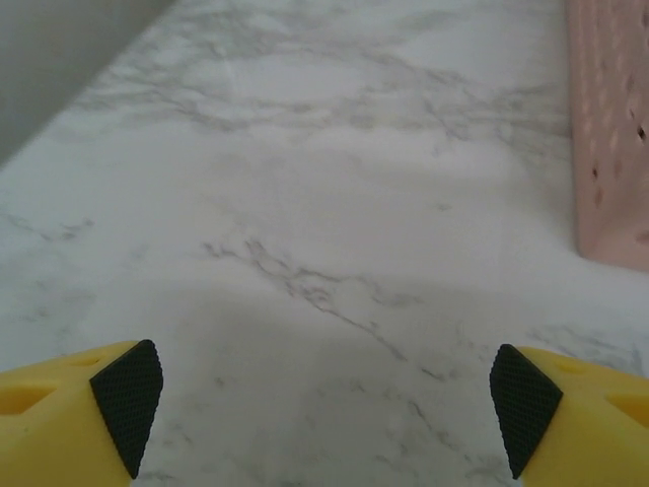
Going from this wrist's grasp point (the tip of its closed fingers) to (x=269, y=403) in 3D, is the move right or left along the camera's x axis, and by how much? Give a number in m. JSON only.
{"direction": "left", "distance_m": 0.020}

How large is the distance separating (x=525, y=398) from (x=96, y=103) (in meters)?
0.282

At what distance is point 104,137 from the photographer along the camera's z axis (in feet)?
0.762

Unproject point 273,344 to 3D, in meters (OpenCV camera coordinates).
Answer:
(-0.019, 0.039, 0.152)

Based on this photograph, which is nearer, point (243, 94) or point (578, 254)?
point (578, 254)

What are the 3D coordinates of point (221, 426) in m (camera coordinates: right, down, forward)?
(-0.035, 0.064, 0.136)

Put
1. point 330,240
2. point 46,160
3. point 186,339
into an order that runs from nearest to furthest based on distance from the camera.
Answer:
1. point 186,339
2. point 330,240
3. point 46,160

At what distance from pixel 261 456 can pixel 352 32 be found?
0.269 metres

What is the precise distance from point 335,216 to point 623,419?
0.136m

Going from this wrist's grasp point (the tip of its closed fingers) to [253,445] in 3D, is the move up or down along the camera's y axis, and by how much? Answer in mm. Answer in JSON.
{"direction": "down", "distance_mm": 38}

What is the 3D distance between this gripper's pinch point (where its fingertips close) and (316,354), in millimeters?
54

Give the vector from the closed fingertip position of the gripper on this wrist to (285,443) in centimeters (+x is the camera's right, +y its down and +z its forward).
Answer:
(-1.4, 3.7, 3.6)

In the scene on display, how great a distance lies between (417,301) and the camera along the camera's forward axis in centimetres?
15.7

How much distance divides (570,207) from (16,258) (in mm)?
258

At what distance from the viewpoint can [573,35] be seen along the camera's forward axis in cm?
23.8

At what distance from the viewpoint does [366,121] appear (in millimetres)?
223

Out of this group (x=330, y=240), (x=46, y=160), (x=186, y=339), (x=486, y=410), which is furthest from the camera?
(x=46, y=160)

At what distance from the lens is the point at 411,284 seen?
0.162 metres

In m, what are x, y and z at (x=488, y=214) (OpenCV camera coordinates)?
(0.075, -0.013, 0.179)

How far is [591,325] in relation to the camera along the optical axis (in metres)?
0.147

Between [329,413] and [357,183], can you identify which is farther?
[357,183]

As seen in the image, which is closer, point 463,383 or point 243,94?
point 463,383

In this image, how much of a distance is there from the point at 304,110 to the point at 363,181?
6.7cm

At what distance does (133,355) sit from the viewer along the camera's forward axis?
8.4 cm

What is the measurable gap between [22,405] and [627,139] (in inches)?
7.38

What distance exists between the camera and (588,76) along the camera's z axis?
19.2cm

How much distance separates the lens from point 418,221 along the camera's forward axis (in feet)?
0.591
